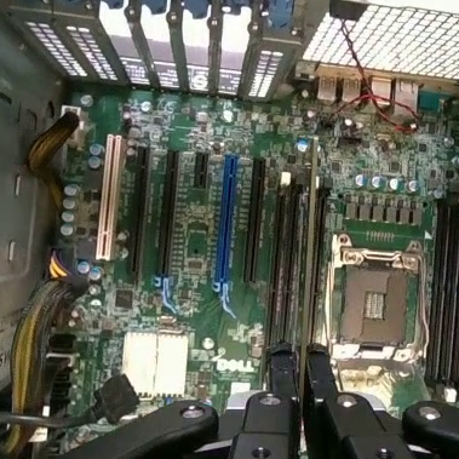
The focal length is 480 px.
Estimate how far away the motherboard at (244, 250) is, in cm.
34.4
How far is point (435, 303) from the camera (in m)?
0.36
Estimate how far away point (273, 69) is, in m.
0.28
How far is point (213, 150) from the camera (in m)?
0.35
